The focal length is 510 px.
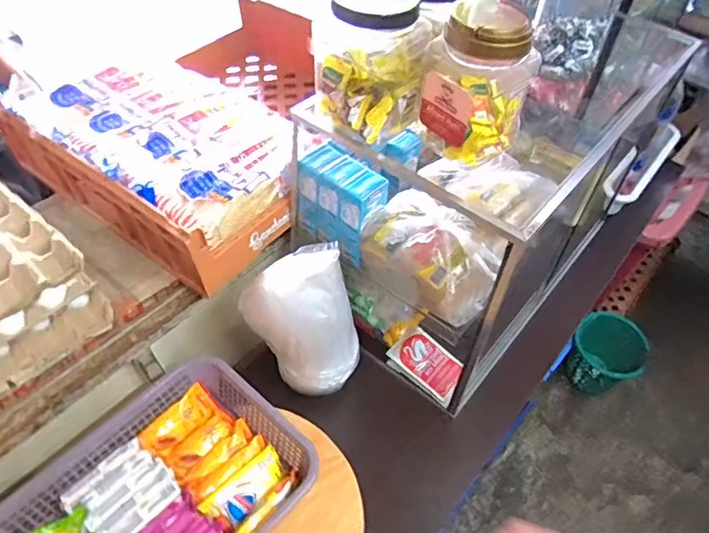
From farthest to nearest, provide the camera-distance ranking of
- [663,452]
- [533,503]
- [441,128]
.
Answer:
[663,452], [533,503], [441,128]

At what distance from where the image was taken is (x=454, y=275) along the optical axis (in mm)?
645

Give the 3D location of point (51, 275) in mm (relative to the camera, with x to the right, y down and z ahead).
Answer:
(-343, 11, 616)

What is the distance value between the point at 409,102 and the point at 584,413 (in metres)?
1.436

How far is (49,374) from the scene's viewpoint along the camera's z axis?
692 mm

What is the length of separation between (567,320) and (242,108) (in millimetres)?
1177

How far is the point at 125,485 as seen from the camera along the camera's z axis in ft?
2.190

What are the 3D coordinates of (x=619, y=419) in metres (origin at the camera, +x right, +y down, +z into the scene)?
(0.899, 0.517, 1.654)

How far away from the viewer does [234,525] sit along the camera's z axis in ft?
2.161

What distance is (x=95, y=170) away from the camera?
0.729 m

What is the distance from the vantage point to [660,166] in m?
1.223

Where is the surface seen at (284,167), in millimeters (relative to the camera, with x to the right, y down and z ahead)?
(-97, -140, 749)

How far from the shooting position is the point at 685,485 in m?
1.442

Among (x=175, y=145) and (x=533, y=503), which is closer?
(x=175, y=145)

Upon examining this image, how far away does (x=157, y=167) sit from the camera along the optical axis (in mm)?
734

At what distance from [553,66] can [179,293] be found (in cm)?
61.8

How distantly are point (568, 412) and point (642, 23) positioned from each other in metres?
1.149

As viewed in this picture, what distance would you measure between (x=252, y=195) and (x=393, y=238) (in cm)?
20.4

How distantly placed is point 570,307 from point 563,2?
1059 millimetres

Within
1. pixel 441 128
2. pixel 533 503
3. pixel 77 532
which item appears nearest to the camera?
pixel 441 128

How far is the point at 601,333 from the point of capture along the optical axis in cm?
159.3

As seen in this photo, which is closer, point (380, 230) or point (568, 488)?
point (380, 230)

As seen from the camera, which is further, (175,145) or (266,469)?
(175,145)
